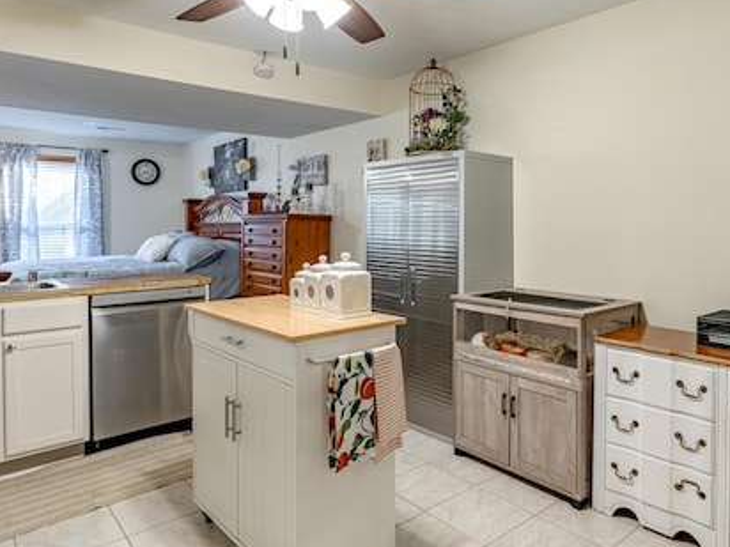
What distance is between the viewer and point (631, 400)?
225 centimetres

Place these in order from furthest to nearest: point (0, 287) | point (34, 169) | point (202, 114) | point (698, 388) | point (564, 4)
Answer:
point (34, 169), point (202, 114), point (0, 287), point (564, 4), point (698, 388)

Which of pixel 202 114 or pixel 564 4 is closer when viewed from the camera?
pixel 564 4

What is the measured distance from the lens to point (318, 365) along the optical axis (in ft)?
5.97

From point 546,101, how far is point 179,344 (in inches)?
107

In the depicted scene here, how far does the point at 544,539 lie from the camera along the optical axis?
224cm

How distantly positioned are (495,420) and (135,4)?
287 centimetres

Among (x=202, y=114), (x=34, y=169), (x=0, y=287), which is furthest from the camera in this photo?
(x=34, y=169)

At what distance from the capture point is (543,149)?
121 inches

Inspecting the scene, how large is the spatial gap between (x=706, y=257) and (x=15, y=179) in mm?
7793

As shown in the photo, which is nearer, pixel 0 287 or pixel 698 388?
pixel 698 388

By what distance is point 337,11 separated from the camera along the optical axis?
190 cm

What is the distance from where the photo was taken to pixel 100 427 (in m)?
3.30

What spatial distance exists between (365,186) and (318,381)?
2.13 m

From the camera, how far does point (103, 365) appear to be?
129 inches

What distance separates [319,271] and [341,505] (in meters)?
0.85

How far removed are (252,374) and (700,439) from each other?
178 centimetres

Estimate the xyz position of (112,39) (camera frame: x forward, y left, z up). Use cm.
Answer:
(304, 138, 130)

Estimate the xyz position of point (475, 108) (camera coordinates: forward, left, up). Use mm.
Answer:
(3457, -755, 1112)

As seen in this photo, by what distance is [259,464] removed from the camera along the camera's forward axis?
6.52 feet

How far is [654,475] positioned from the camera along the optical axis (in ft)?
7.19

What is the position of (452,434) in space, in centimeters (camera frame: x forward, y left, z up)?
(324, -55, -98)

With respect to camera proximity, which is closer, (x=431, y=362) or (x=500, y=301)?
(x=500, y=301)
